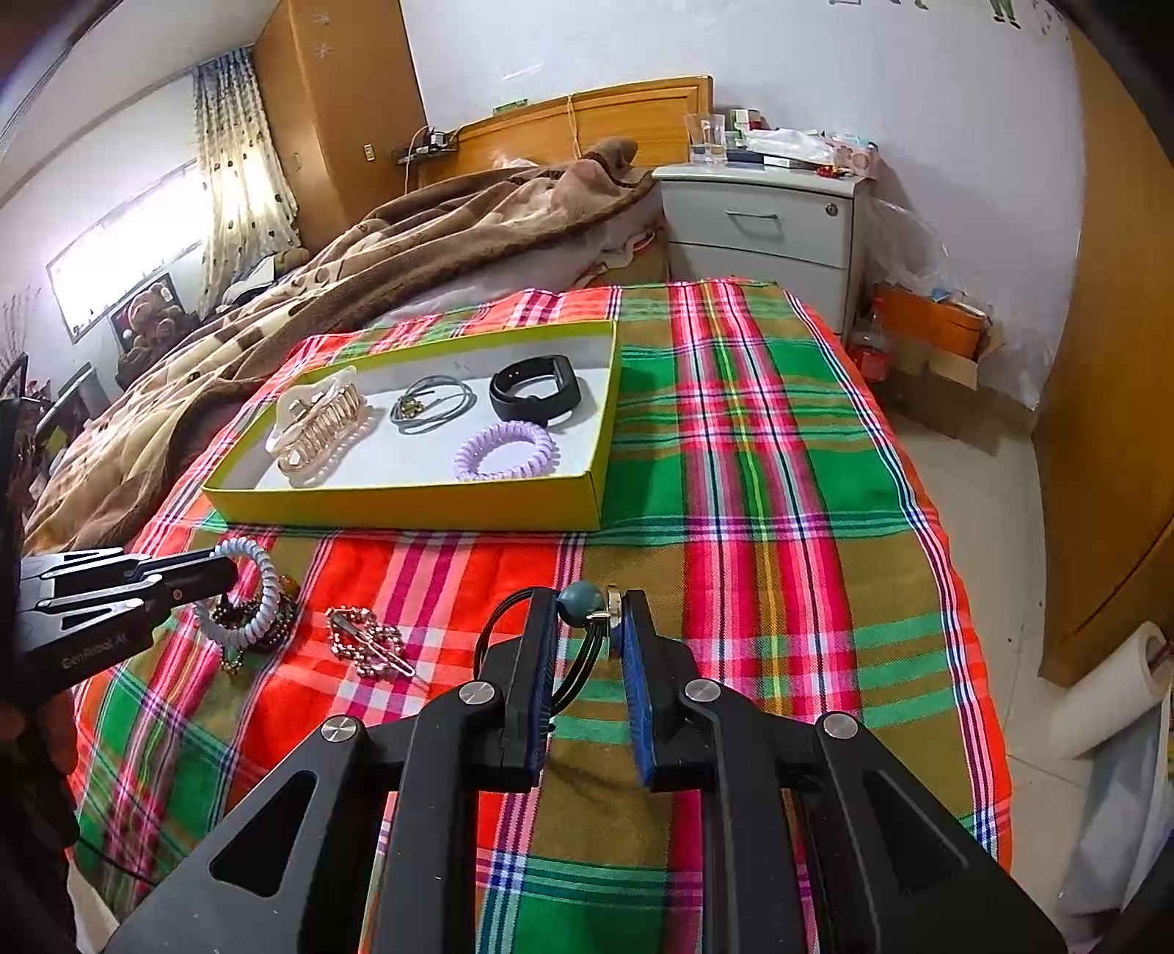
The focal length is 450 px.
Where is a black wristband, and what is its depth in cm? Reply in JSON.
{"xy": [532, 409], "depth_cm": 25.0}
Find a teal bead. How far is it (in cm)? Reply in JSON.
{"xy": [580, 597], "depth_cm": 12.3}
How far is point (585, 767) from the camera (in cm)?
12.9
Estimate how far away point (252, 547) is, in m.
0.176
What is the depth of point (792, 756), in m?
0.064
